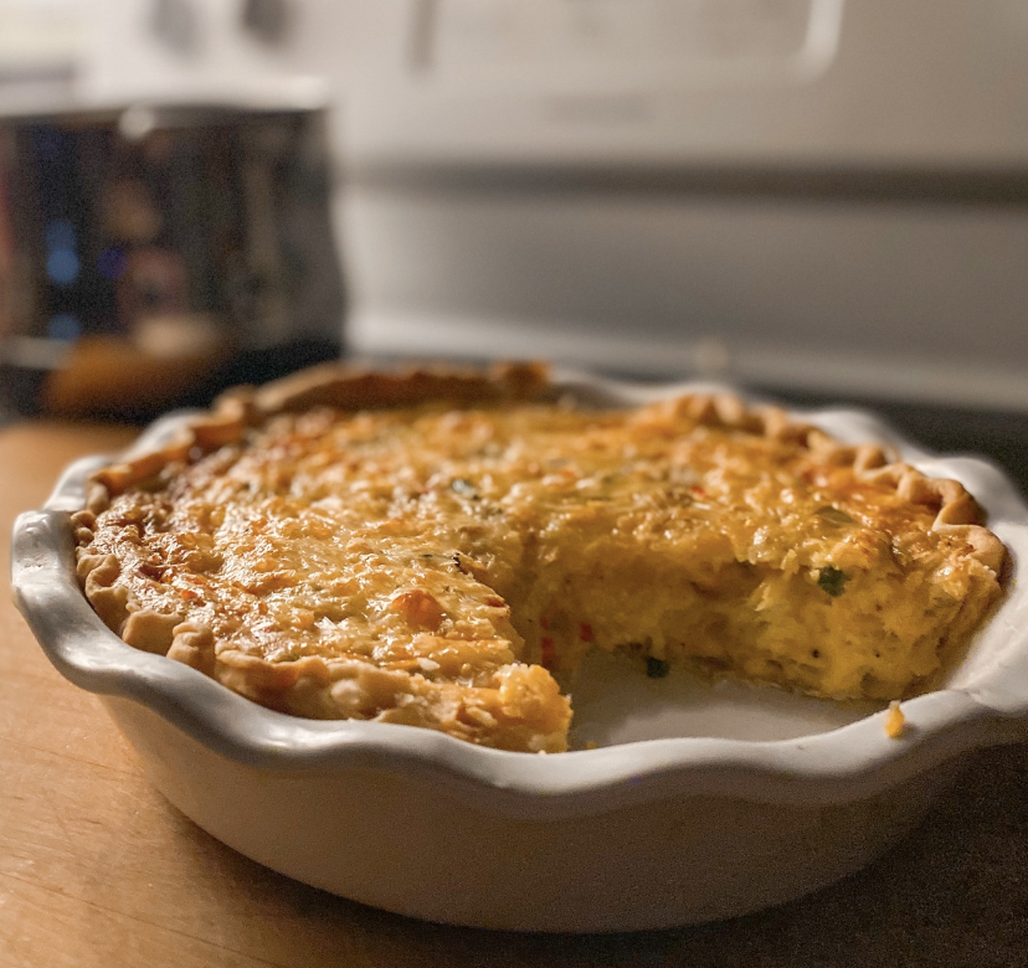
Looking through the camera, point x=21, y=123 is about 0.483 metres away.
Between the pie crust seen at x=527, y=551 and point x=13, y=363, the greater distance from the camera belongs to point x=13, y=363.
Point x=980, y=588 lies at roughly 0.347 metres from the camera.
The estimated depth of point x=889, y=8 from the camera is 0.496 metres.
